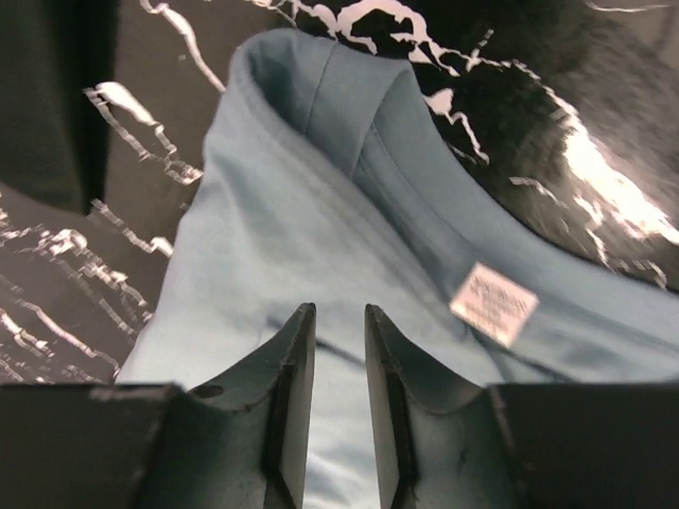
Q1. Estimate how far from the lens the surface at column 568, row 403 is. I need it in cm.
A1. 3.3 cm.

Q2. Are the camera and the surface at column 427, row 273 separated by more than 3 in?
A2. Yes.

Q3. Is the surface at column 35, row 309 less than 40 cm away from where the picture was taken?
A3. Yes.

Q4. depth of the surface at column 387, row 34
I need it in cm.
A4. 12.6 cm.

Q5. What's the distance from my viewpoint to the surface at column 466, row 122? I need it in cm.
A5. 13.2 cm.

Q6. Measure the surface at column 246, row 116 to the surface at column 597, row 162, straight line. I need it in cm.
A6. 11.4 cm.

